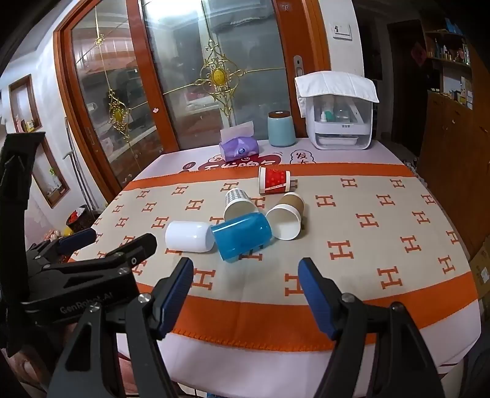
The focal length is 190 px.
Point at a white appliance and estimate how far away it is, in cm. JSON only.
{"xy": [334, 101], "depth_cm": 53.3}
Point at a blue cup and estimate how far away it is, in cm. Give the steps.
Position in the image: (242, 234)
Opposite edges: (216, 244), (269, 225)
Span in the image = √((269 - 216)² + (244 - 225)²) = 56 px
Real span ≈ 10.2 cm
Distance from the camera = focal length × real span / span in the image = 190 × 10.2 / 56 = 34.6 cm
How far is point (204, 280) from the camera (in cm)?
32.5
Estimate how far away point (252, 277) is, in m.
0.32
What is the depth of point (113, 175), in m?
1.17
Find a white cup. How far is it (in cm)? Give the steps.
Position in the image: (194, 237)
Opposite edges: (189, 251), (190, 221)
Span in the image = √((190 - 189)² + (251 - 221)²) = 30 px
Real span ≈ 6.0 cm
Distance from the camera = focal length × real span / span in the image = 190 × 6.0 / 30 = 38.0 cm
